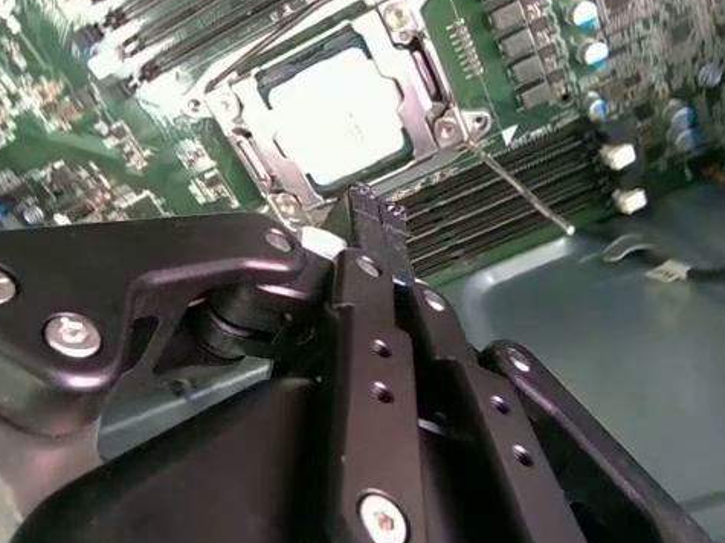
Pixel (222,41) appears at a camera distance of 21.3 centimetres.
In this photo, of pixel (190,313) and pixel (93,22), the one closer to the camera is pixel (190,313).
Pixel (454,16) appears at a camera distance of 21.5 centimetres.
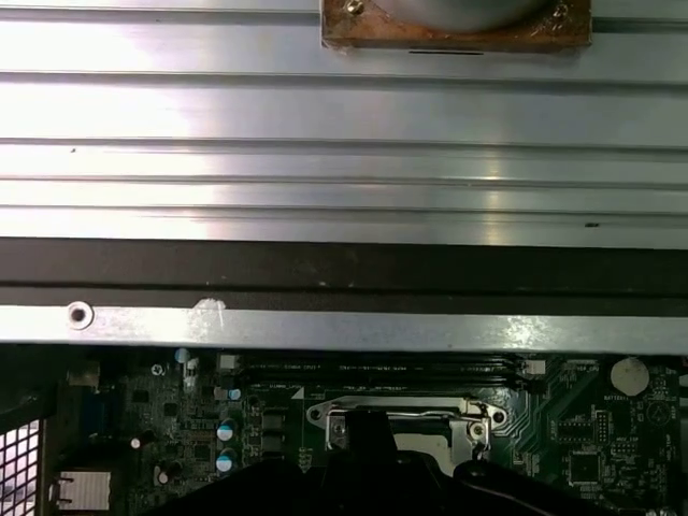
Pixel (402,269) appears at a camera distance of 7.3 centimetres.
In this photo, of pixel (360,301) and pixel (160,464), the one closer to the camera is pixel (360,301).
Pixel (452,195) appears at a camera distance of 25.3 centimetres.
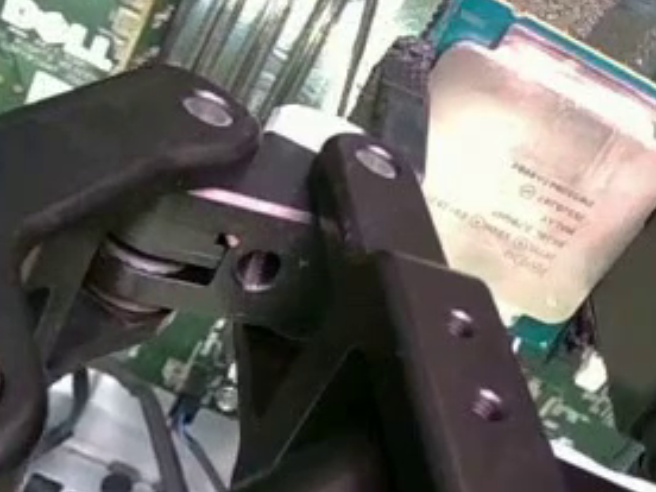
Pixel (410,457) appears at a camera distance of 7.3 centimetres.
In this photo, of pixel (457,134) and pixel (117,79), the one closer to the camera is pixel (117,79).
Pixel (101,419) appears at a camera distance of 32.0 centimetres.
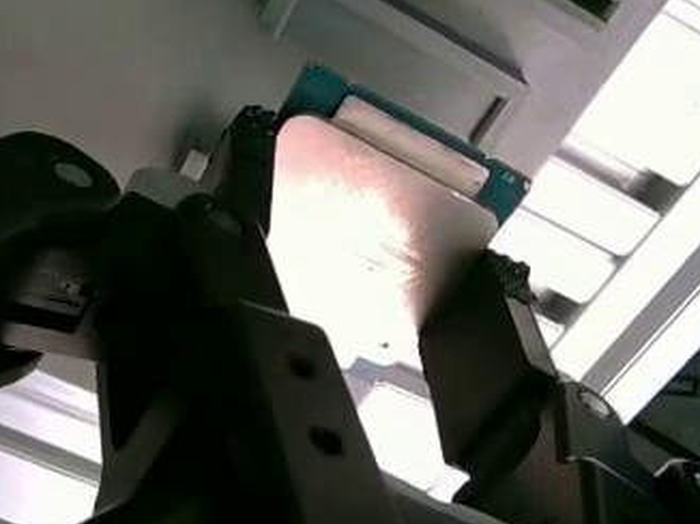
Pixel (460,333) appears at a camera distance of 15.0 centimetres.
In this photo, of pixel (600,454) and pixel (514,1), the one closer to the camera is pixel (600,454).
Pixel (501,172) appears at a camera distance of 14.7 centimetres.
